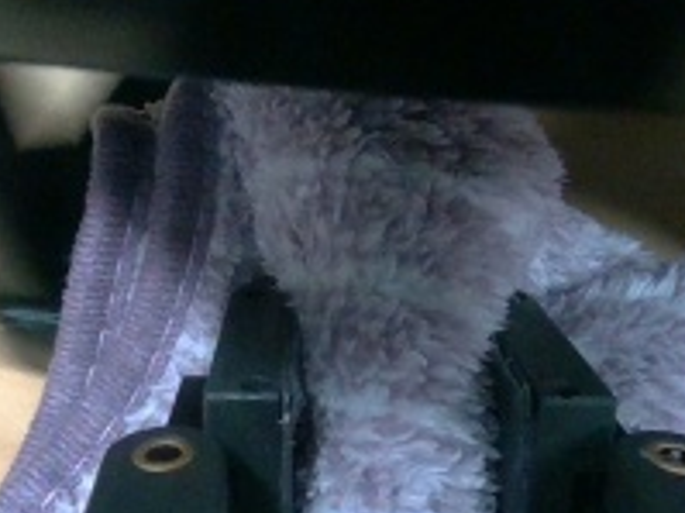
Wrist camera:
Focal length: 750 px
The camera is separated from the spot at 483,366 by 8.8 centimetres.
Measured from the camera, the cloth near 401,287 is 9.0 centimetres away.
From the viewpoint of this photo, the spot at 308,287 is 9.2 centimetres away.
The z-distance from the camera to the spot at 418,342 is 8.8 centimetres.
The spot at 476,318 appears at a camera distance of 9.0 centimetres.
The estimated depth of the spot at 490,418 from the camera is 8.6 centimetres.
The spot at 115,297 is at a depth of 10.5 centimetres.
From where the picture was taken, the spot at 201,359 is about 10.2 centimetres away.
